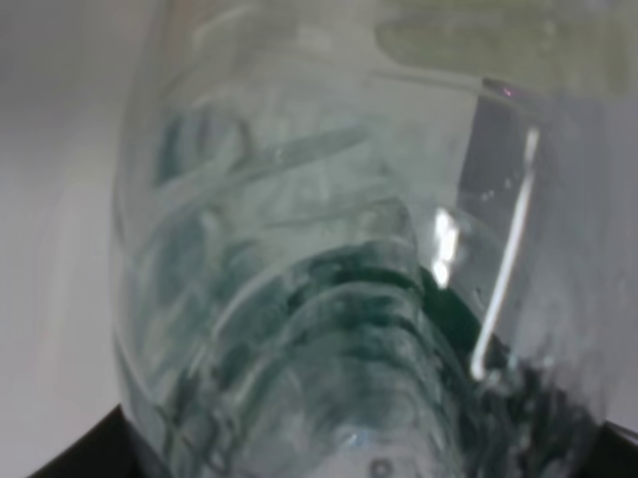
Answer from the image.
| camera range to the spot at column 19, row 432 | 18.7cm |
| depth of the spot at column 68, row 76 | 17.8cm |
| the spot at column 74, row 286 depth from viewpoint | 19.1cm |
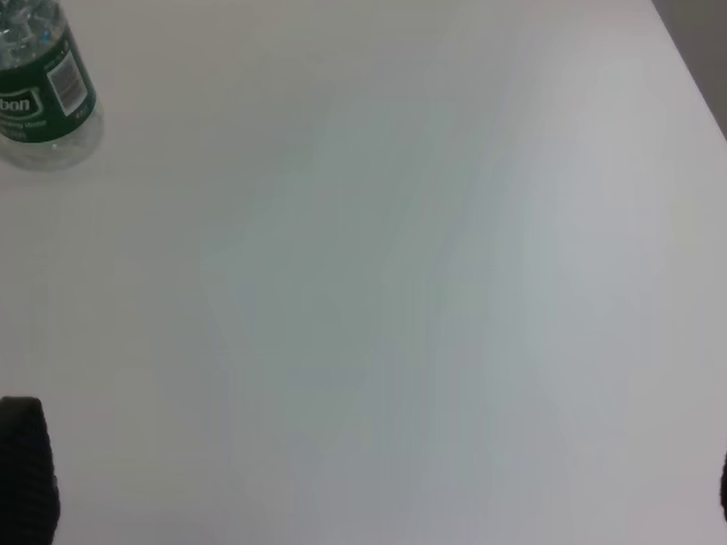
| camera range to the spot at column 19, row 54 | 40.2cm |
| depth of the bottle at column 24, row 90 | 41.3cm |
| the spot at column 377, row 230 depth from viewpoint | 43.2cm |
